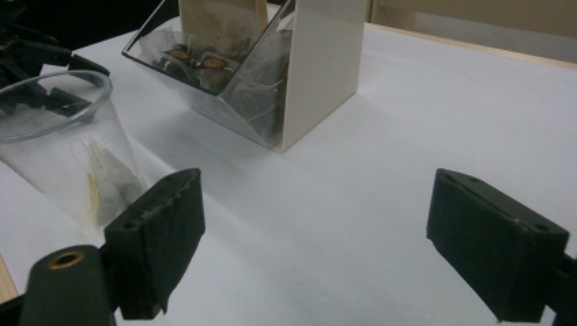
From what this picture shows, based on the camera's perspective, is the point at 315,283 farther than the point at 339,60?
No

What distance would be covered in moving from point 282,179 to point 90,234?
5.48 inches

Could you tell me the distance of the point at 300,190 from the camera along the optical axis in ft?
0.733

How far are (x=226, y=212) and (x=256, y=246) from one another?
37 millimetres

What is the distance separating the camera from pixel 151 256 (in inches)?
2.56

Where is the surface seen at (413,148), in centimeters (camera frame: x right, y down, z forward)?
(10.6, -1.2, 25.1)

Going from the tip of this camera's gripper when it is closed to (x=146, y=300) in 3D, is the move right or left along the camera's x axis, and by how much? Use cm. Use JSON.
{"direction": "left", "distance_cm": 4.1}

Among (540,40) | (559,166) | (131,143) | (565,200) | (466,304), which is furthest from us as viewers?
(540,40)

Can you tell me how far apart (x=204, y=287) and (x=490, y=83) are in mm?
346

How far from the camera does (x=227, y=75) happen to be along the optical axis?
0.770ft

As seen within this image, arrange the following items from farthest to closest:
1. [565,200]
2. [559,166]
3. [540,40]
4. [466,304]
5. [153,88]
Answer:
[540,40] > [153,88] > [559,166] > [565,200] > [466,304]

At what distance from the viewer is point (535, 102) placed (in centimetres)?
29.0

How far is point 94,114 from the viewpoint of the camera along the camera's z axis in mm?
148

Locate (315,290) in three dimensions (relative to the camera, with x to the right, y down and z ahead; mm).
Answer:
(16, 73, 170)

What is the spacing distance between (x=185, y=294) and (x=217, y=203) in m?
0.067

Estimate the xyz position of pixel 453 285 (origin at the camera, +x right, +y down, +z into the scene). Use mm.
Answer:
(94, 70, 167)

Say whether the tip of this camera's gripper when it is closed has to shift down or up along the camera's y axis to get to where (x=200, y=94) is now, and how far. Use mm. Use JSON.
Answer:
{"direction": "up", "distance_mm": 54}

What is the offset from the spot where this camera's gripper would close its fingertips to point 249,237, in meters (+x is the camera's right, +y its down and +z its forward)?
(-0.034, 0.043, 0.085)

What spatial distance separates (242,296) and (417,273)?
10.3 cm

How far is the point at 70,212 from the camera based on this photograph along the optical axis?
179 millimetres

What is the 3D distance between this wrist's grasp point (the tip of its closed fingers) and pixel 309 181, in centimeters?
11.9

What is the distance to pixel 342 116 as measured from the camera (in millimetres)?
290

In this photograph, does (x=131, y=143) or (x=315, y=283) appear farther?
(x=131, y=143)

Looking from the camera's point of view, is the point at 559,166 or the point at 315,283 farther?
the point at 559,166

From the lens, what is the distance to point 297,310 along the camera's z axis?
16.2cm

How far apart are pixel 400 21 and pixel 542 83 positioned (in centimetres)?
153.2

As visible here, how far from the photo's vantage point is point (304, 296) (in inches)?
6.57
